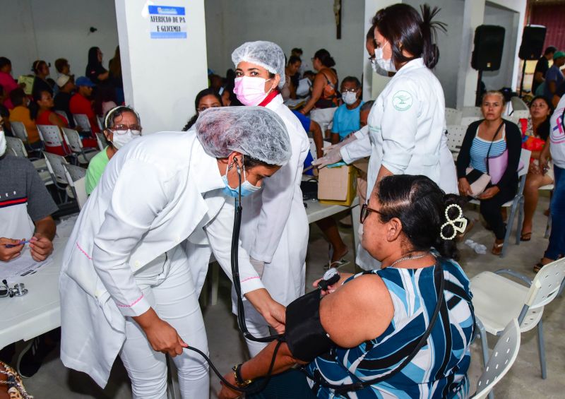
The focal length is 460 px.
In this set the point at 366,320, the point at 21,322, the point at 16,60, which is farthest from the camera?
the point at 16,60

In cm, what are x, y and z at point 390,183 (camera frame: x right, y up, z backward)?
(31, 4, -132)

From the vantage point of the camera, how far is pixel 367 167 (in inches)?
112

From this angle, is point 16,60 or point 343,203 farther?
point 16,60

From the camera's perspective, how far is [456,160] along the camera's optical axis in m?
4.21

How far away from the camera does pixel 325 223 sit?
3.57m

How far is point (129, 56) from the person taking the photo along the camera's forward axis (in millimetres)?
2797

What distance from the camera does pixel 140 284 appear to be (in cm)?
150

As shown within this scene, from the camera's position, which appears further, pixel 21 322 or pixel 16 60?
pixel 16 60

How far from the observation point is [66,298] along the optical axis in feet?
5.12

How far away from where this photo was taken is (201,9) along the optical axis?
3166 mm

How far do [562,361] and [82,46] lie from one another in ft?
32.3

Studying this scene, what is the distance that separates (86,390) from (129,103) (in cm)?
169

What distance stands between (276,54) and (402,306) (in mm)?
1348

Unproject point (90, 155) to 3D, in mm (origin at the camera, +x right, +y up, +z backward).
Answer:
(-2224, 516, -5320)

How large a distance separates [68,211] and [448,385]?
8.11ft

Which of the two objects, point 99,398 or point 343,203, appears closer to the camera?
point 99,398

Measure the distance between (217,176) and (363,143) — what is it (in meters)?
1.56

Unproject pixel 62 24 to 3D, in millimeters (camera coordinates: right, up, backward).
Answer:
(-4383, 3490, -9141)

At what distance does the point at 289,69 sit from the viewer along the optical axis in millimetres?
7652

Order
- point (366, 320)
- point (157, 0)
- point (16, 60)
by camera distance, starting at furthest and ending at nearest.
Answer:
1. point (16, 60)
2. point (157, 0)
3. point (366, 320)

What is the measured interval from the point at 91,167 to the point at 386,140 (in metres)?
1.59

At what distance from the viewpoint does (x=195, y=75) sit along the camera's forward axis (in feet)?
10.5
